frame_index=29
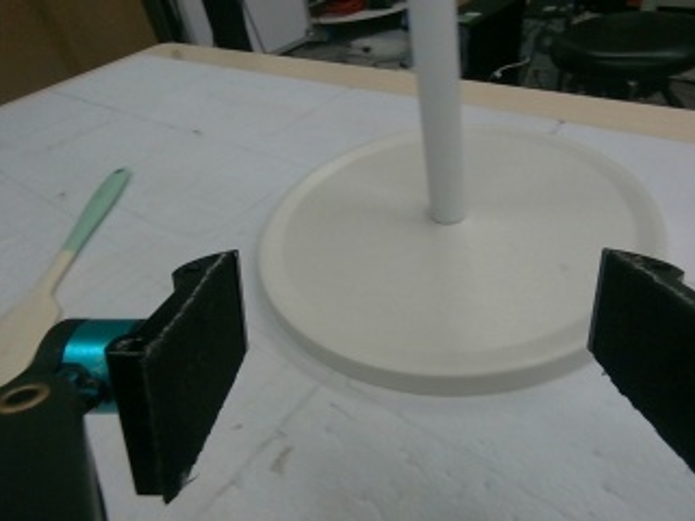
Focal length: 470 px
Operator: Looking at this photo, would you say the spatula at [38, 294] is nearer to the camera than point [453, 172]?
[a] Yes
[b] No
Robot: b
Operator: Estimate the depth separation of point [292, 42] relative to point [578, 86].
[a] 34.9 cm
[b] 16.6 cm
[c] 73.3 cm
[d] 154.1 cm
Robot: d
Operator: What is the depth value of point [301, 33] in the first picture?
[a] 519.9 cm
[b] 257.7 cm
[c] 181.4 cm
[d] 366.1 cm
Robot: b
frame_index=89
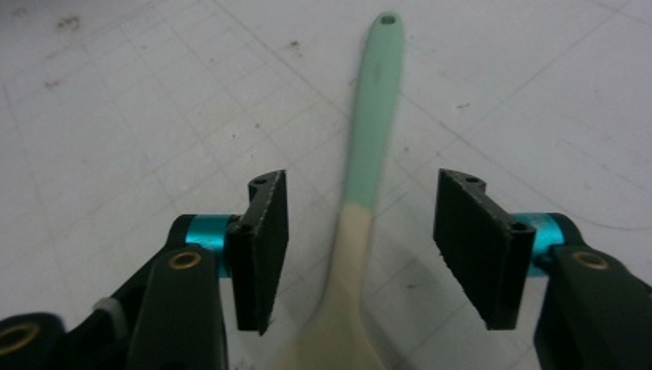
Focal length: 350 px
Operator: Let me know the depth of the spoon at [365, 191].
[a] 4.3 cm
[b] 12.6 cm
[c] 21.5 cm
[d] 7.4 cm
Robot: b
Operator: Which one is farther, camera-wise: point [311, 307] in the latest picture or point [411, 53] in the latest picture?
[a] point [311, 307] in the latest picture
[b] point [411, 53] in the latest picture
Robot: b
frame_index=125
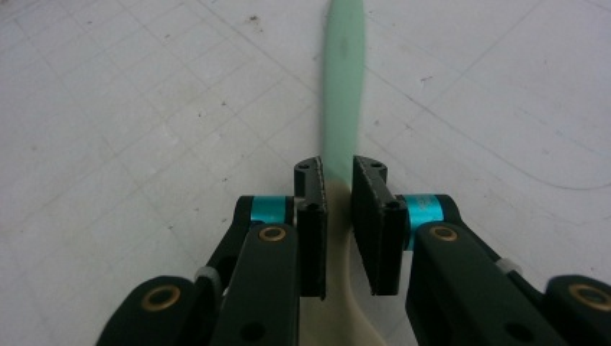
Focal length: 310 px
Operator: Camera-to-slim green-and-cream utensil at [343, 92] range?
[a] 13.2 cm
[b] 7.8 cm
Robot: a
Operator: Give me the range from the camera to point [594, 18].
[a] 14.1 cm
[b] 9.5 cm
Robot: a
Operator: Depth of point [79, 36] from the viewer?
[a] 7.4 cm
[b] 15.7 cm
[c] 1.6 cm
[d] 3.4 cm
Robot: b
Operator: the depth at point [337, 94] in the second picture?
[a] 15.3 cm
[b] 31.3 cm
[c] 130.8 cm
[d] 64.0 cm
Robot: a
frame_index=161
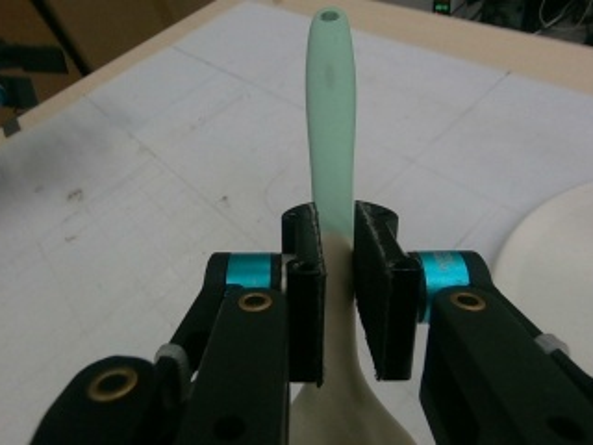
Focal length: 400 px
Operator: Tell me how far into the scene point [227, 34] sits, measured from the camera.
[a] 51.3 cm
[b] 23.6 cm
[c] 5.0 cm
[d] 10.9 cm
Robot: a
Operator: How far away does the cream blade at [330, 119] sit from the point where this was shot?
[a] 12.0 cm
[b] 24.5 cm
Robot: a
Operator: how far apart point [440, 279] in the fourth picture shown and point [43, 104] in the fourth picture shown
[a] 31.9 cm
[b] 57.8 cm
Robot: b
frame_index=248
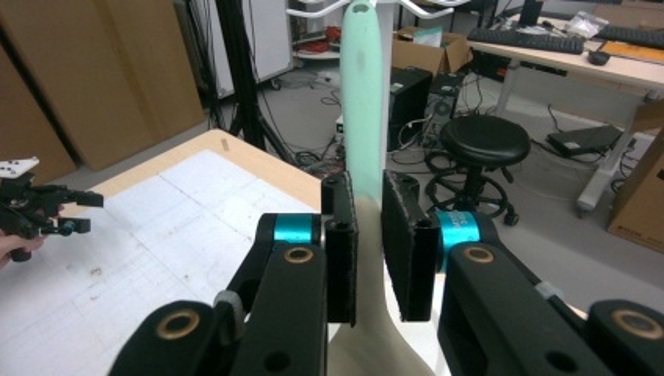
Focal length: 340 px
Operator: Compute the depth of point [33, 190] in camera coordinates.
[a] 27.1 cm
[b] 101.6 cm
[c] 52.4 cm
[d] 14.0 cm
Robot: c
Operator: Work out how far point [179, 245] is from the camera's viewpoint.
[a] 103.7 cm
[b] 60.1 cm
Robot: b
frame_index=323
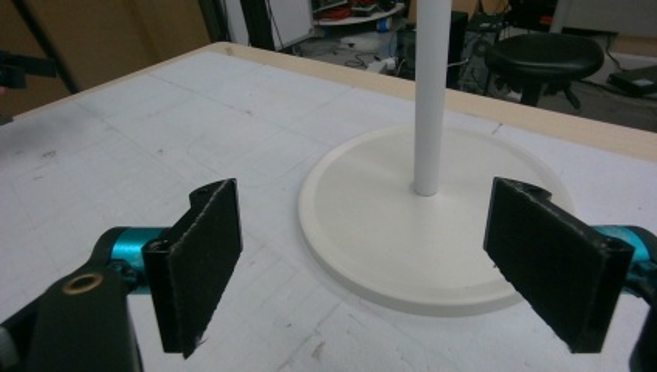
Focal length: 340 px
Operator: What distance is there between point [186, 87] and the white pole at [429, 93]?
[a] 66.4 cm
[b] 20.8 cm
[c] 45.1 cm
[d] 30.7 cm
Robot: c
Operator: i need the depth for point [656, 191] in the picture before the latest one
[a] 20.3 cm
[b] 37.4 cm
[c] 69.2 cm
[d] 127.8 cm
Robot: d
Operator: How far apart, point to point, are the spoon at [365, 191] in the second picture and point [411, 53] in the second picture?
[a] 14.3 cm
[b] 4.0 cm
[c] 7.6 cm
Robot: c
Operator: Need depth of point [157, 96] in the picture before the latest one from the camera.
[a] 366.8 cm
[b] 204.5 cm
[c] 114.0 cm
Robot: b
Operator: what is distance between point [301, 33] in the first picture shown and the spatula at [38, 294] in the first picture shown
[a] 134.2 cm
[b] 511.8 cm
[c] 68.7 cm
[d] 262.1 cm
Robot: d
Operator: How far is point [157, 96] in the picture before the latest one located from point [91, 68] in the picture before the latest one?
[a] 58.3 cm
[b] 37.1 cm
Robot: b
